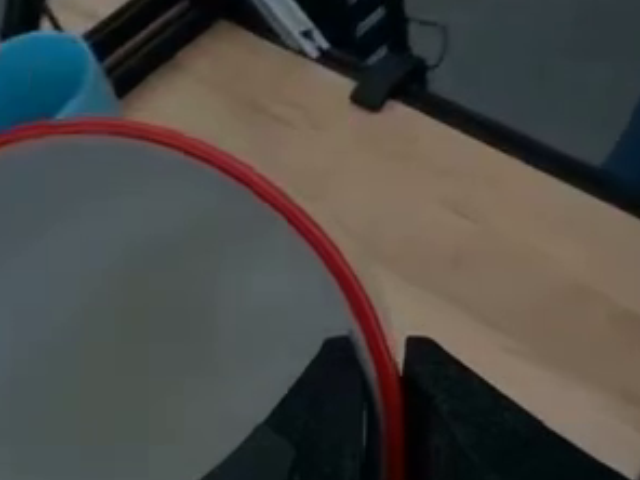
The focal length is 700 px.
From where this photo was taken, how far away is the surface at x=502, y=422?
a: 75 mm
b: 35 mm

a

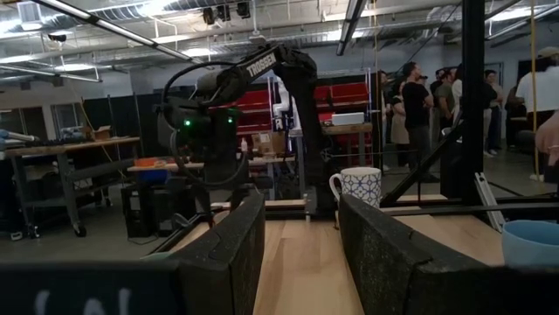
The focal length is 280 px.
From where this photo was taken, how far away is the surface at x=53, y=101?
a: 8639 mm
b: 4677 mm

b

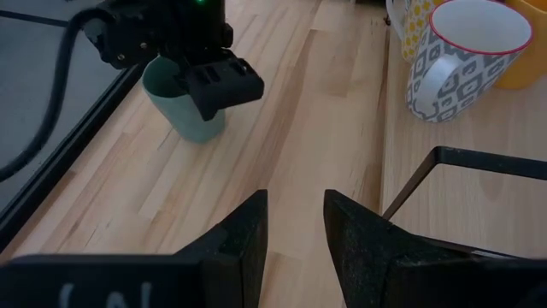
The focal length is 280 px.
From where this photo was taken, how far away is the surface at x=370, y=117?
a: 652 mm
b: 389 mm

b

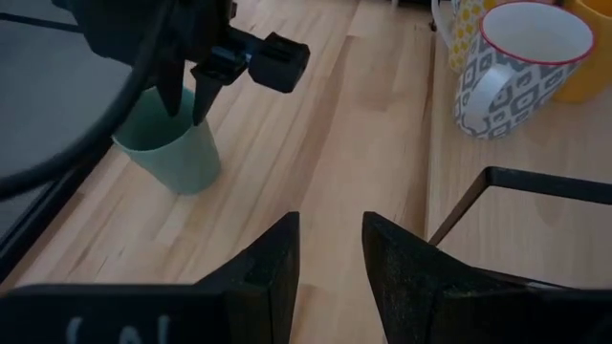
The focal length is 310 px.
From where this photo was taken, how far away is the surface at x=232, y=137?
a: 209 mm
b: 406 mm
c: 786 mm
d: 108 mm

b

